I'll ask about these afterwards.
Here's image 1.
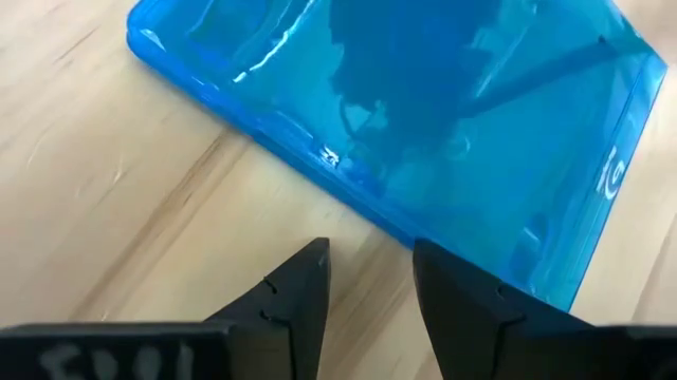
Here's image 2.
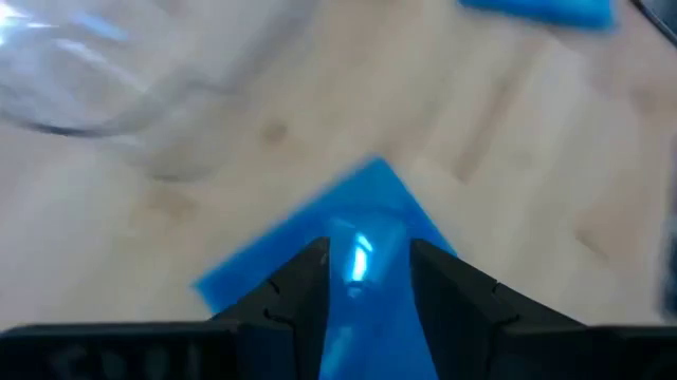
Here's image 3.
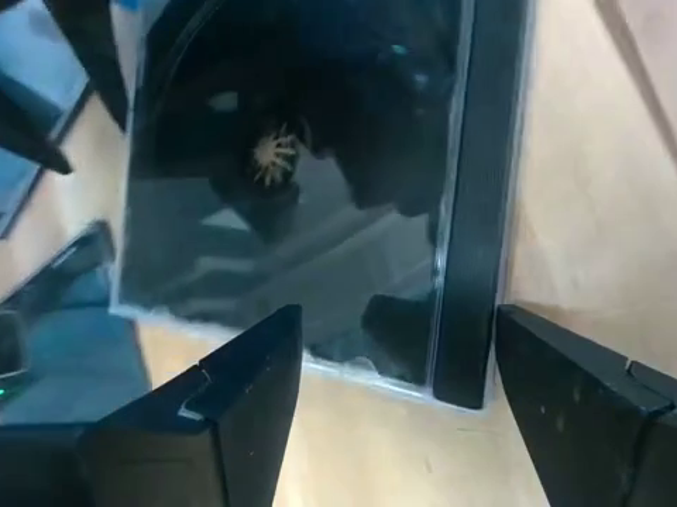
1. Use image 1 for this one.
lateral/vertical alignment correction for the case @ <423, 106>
1.9 cm to the right, 4.3 cm up
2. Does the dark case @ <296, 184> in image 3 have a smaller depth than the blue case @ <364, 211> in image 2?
yep
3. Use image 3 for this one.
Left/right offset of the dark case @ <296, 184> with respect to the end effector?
3.2 cm to the left
